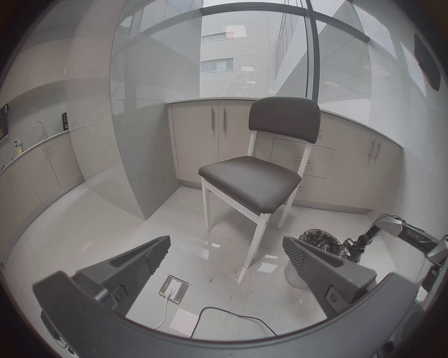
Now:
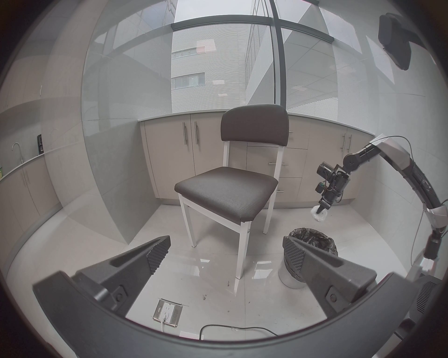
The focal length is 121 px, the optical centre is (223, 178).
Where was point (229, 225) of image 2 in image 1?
[248, 214]
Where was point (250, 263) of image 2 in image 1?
[260, 255]
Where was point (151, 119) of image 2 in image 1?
[179, 102]
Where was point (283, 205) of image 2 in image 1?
[302, 203]
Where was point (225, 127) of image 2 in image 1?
[253, 117]
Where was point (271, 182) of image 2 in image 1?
[294, 178]
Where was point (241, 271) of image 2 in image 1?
[250, 261]
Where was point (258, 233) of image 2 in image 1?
[273, 227]
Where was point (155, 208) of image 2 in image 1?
[175, 188]
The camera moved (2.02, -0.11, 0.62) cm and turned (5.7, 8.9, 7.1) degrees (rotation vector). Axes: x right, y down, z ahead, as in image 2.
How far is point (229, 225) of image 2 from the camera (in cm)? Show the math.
In image 1: (248, 214)
Lens distortion: small
Without the rotation = (248, 214) rotated by (-5.7, -8.9, -7.1) degrees = (234, 224)
Shift in x = 234 − 229 = 5 px, too small to triangulate
Depth ≈ 39.4 cm
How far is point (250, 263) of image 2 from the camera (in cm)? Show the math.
In image 1: (260, 255)
Lens distortion: too large to triangulate
Depth ≈ 58.9 cm
